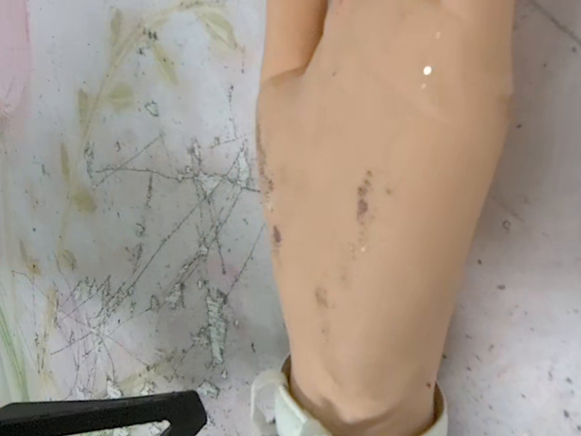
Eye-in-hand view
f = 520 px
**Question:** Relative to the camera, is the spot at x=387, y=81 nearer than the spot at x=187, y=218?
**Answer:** yes

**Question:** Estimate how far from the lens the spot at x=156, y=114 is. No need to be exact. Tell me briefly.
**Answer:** Depth: 25 centimeters.

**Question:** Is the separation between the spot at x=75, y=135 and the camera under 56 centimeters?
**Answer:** yes

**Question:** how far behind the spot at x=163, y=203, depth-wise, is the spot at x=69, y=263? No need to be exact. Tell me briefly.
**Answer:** Roughly 10 centimeters farther from the camera.

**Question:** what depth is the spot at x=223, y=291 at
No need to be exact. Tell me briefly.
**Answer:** The depth is 24 centimeters.

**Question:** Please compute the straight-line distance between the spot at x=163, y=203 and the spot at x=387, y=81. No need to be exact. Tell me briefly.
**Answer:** My estimate is 18 centimeters.

